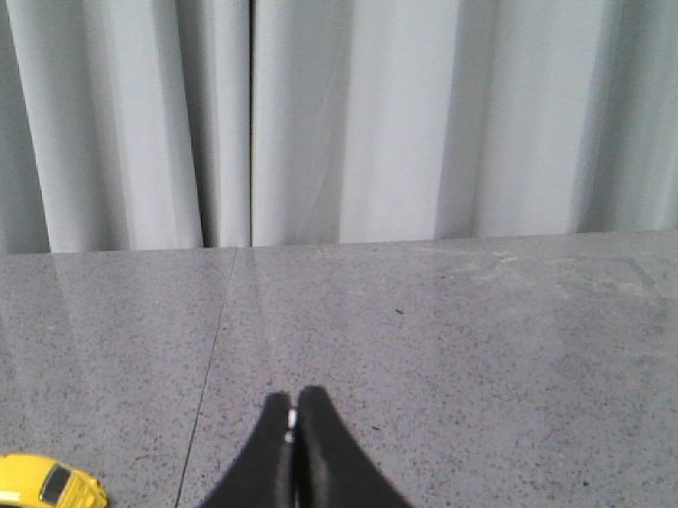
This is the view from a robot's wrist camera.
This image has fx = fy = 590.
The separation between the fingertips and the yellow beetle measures 0.25 m.
